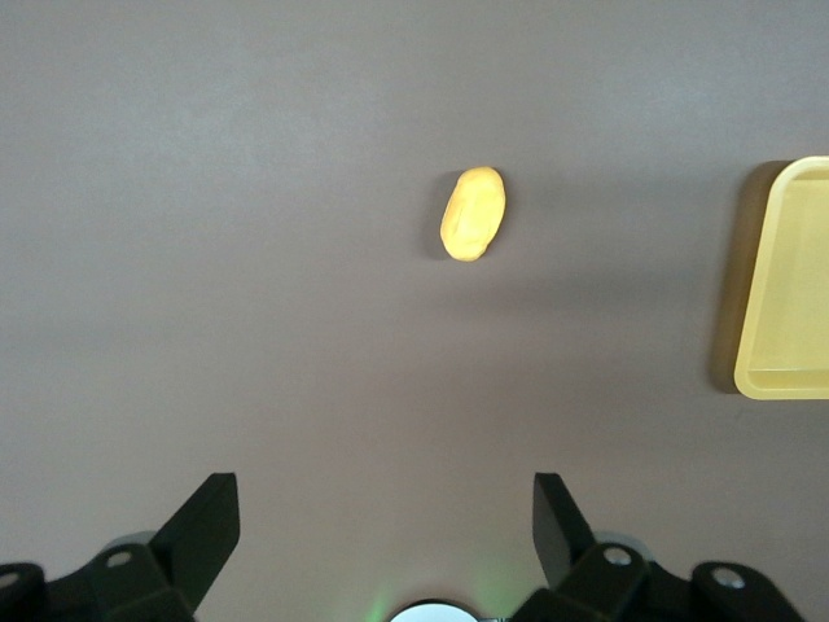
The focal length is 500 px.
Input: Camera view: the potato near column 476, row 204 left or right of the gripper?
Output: From what I can see, right.
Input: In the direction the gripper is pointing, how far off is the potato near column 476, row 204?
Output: About 32.3 centimeters, forward only.
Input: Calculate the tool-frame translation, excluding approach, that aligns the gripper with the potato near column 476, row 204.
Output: Move the gripper 6.4 centimeters to the right and 14.0 centimeters up.
